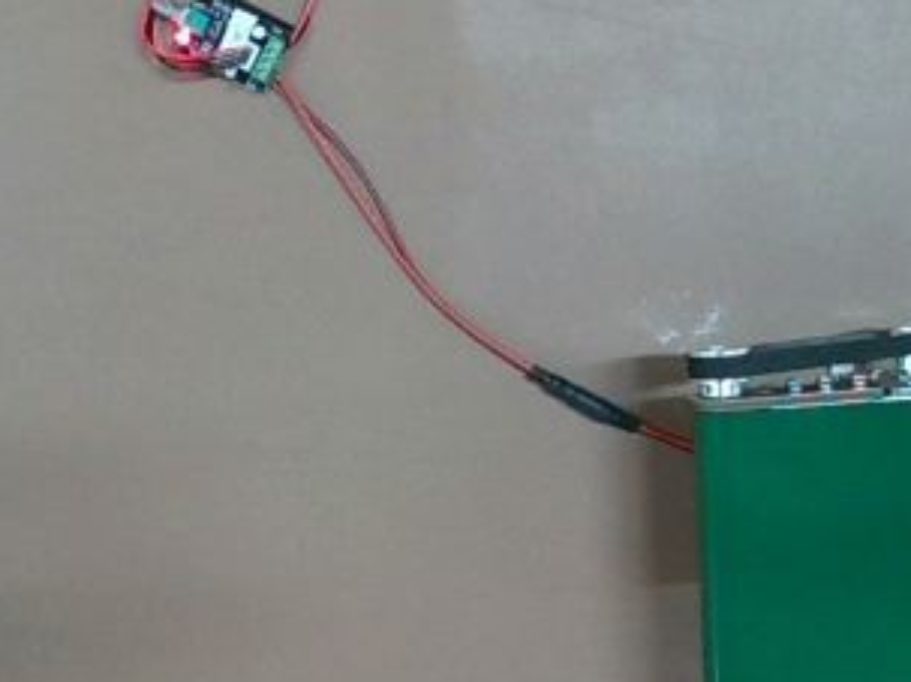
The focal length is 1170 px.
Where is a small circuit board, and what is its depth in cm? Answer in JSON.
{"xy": [233, 28], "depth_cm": 54.6}
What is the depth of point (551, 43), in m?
0.554
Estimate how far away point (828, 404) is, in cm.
51.0
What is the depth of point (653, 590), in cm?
59.3
